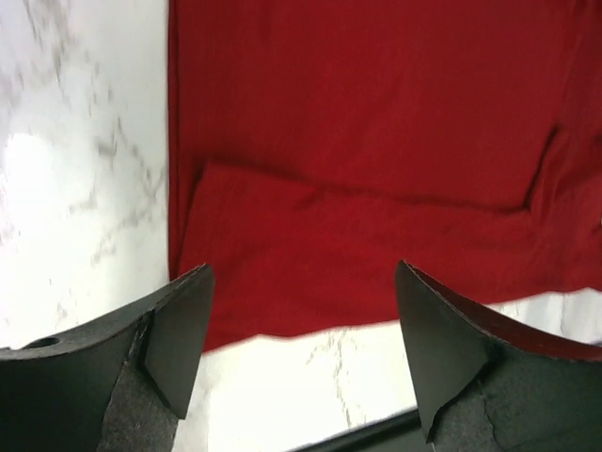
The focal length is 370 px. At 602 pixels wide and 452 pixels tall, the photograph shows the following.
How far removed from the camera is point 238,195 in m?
0.262

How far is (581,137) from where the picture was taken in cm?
46.7

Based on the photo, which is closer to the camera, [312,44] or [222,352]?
[312,44]

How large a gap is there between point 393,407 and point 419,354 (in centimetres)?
35.5

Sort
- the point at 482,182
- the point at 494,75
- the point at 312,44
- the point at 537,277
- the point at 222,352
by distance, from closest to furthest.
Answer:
the point at 312,44
the point at 222,352
the point at 494,75
the point at 482,182
the point at 537,277

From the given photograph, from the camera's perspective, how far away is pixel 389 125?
0.318 metres

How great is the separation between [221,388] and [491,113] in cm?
36.8

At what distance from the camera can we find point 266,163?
0.895ft

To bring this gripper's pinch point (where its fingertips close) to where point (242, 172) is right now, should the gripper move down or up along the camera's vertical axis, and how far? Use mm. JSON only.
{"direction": "up", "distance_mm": 57}

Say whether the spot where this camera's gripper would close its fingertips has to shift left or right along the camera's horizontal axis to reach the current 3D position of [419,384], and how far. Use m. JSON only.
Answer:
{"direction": "right", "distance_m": 0.038}

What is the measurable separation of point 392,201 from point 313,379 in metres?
0.185

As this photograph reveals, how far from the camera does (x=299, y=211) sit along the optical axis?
290mm

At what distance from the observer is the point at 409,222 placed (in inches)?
13.79

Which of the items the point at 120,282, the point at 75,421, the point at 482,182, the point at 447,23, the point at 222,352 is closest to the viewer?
the point at 75,421

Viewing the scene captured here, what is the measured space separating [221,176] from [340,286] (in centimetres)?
14.6

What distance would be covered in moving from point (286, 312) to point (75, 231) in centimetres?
16.4

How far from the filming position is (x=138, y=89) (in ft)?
0.740

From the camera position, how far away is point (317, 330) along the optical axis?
1.073 feet

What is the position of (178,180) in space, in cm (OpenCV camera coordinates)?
(-8.6, -3.2, 24.7)

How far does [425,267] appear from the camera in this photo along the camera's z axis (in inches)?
14.87

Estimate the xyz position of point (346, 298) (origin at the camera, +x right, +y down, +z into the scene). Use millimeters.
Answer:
(37, 65, 336)

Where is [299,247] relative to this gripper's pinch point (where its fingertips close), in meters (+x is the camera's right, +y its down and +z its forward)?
(-0.004, -0.003, 0.149)

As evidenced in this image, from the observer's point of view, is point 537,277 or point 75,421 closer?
point 75,421

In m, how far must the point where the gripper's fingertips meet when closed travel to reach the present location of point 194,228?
0.131

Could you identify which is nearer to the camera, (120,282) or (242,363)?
(120,282)

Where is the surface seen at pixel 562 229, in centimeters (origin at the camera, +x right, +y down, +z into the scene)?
(34.6, 0.2, 49.2)

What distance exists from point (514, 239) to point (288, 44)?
0.348 m
